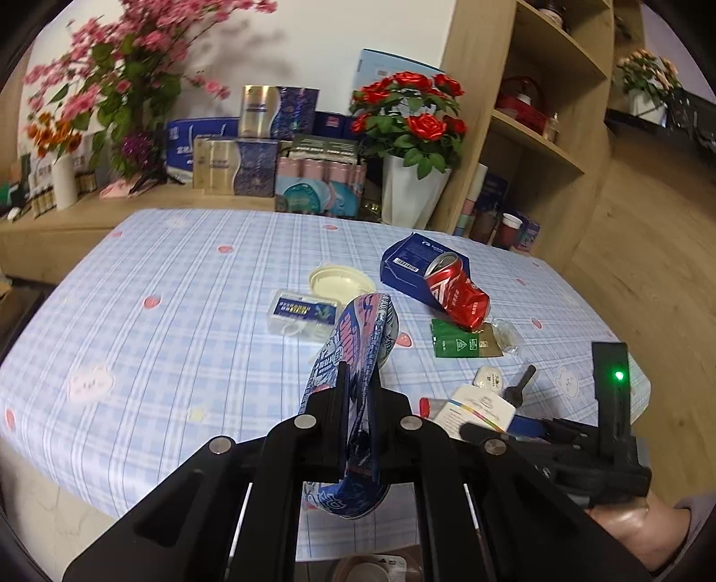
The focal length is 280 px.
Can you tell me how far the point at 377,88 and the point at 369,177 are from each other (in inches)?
12.45

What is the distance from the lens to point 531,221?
0.790 meters

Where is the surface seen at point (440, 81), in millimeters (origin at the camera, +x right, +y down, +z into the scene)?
(193, -498, 467)

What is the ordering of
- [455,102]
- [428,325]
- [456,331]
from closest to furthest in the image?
1. [456,331]
2. [428,325]
3. [455,102]

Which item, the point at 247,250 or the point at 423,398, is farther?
the point at 247,250

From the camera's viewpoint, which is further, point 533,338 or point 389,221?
point 389,221

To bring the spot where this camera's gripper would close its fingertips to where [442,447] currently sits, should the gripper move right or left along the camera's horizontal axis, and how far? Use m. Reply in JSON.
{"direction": "right", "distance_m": 0.023}

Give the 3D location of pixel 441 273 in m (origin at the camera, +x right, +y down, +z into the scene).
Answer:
(0.105, -0.029, 0.326)

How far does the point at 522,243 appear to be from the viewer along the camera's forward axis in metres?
0.826

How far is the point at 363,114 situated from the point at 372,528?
2.497 ft

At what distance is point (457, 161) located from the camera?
2.005ft

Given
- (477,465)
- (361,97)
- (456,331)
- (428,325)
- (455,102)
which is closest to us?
(477,465)

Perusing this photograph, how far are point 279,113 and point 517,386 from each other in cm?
80.8

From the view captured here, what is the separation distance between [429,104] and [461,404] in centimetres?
56.1

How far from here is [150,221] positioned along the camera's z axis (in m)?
0.447

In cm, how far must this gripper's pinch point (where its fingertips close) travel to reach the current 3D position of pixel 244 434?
13.9

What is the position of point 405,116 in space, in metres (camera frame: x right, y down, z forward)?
(0.119, -0.433, 0.550)

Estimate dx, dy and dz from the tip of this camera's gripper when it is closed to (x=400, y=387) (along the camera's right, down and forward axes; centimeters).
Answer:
(4.6, 5.8, 14.2)

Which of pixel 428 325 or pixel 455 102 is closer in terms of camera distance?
pixel 428 325

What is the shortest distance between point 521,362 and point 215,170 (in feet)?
2.762

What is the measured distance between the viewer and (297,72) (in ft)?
2.155

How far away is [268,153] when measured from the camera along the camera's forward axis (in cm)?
64.4

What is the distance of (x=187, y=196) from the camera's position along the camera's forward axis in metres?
0.658

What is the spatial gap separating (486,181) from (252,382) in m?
0.990

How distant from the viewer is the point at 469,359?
324 millimetres

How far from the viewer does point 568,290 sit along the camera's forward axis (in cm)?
61.8

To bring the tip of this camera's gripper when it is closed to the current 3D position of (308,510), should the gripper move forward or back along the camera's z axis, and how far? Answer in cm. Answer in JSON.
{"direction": "forward", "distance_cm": 2.7}
